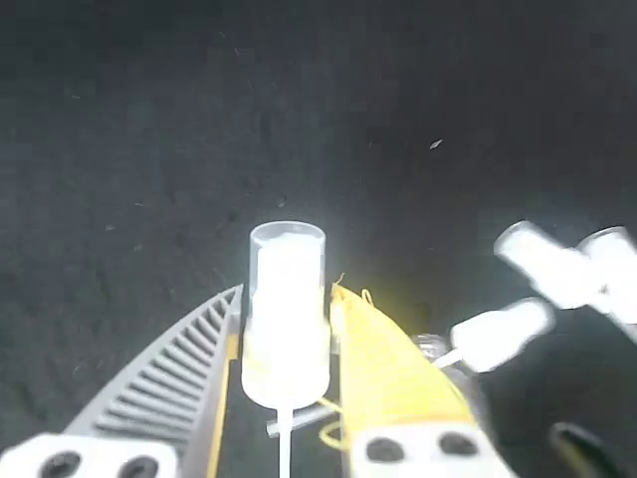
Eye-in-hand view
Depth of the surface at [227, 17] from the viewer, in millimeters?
Maybe 183 millimeters.
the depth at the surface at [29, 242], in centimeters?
Somewhere near 21.4 centimeters.
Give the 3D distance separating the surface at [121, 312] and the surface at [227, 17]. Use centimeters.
About 14.1 centimeters.
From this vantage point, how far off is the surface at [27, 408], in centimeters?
It's 23.0 centimeters away.
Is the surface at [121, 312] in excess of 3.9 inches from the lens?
Yes.
